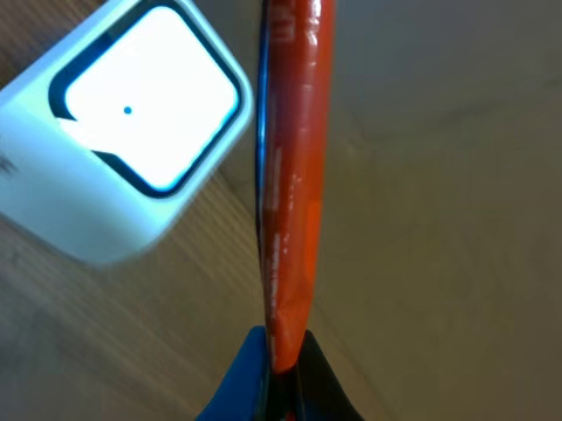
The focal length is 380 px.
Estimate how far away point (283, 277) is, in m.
0.072
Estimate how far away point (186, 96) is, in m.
0.181
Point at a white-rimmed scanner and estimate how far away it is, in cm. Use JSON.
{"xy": [87, 152], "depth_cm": 15.2}
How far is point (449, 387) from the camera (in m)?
0.390
